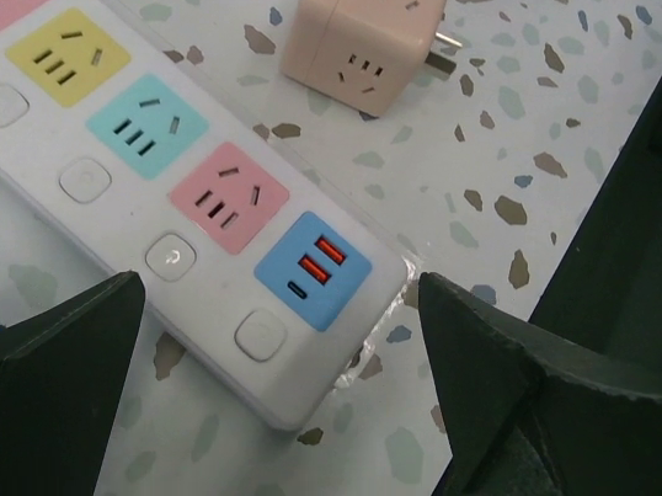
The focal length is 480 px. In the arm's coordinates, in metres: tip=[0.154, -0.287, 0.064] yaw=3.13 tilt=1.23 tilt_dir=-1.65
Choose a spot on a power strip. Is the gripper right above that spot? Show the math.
Power strip: at (261, 273)
Going straight down, the gripper lands at: (268, 298)
Error right in the image ≈ -0.003 m
Error up in the image ≈ 0.009 m
Image right, in the arm's axes = (cos(yaw), sin(yaw)) = (cos(3.13), sin(3.13)) = (-1.000, 0.012)
Image up, in the arm's axes = (-sin(yaw), cos(yaw)) = (-0.012, -1.000)
Move = error right × image right + error up × image up = -0.003 × (-1.000, 0.012) + 0.009 × (-0.012, -1.000) = (0.003, -0.009) m
Target = tip + move = (0.154, -0.287) + (0.003, -0.009) = (0.157, -0.296) m
Distance to move = √(0.003² + (-0.009)²) = 0.009 m
Lined up (within 0.02 m)? 0.009 < 0.02, so yes
